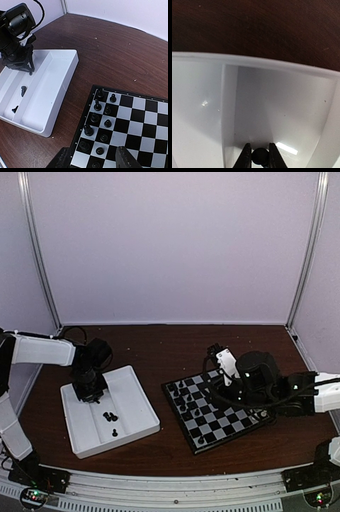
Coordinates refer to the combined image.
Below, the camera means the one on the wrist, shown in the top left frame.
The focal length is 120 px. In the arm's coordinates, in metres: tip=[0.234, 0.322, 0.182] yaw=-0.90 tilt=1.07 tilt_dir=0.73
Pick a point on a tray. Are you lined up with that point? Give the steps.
Tray: pixel (51, 84)
Going straight down, the gripper lands at: (101, 161)
Gap right in the image ≈ -0.140 m
Gap up in the image ≈ 0.213 m
Image right, in the arm's axes = (cos(yaw), sin(yaw)) = (cos(-0.90), sin(-0.90)) = (0.622, -0.783)
Image up, in the arm's axes = (-sin(yaw), cos(yaw)) = (0.783, 0.622)
Move = gap right × image right + gap up × image up = -0.140 × (0.622, -0.783) + 0.213 × (0.783, 0.622) = (0.080, 0.242) m
Goal = tip + move = (0.234, 0.322) + (0.080, 0.242) = (0.314, 0.564) m
Length of the move = √(0.080² + 0.242²) = 0.255 m
Lined up (within 0.02 m)? 0.255 ≥ 0.02, so no
